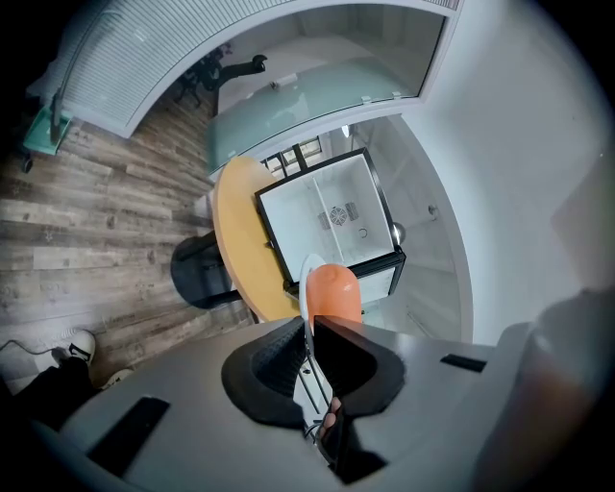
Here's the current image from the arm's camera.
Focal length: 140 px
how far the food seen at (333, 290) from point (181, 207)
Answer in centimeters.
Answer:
131.0 cm
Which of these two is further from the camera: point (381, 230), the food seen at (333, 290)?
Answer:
Point (381, 230)
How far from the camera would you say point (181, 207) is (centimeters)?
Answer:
89.1 cm
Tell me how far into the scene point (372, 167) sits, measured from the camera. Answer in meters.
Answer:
0.456 m
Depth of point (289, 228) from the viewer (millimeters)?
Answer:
719 mm
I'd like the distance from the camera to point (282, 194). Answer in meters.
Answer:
0.610 m
